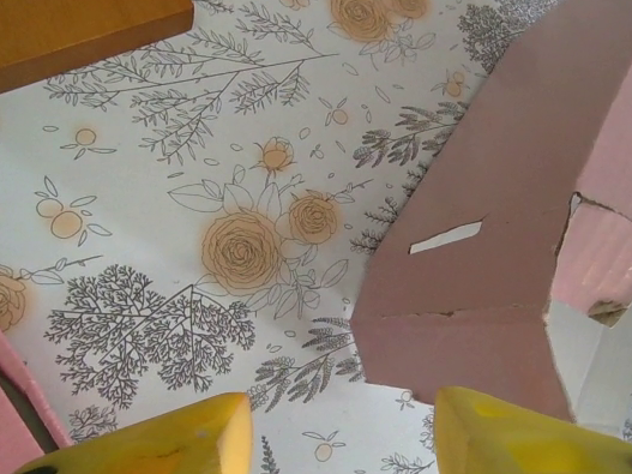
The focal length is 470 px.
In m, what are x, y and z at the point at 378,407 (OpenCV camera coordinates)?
(0.032, 0.087, 0.235)

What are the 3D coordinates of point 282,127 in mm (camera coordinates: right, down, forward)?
(-18, -59, 256)

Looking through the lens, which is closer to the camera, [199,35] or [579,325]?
[199,35]

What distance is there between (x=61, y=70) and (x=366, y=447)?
0.757 ft

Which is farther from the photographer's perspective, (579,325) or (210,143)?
(579,325)

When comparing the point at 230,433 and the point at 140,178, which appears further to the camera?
the point at 140,178

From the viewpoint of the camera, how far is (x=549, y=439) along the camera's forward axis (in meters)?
0.07

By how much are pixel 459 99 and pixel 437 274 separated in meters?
0.17

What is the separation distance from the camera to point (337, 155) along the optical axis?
263 millimetres

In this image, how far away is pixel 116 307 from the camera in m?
0.21

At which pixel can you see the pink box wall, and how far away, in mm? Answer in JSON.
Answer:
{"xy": [511, 229], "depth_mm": 150}

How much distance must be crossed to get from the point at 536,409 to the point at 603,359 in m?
0.21

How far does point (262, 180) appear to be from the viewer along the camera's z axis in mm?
244

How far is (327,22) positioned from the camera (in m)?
0.28

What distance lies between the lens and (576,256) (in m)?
0.13

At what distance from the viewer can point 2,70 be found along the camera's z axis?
20.0cm

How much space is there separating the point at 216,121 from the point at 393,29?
0.14 m

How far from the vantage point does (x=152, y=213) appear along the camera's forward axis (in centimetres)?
22.1
